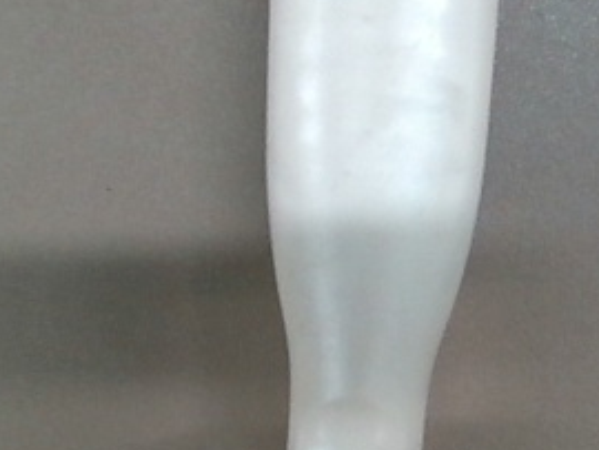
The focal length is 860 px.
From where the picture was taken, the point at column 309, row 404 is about 155 millimetres away.
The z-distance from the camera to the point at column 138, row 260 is 194 millimetres.
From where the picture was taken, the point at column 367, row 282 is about 149 millimetres away.
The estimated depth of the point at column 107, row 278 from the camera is 196 millimetres.
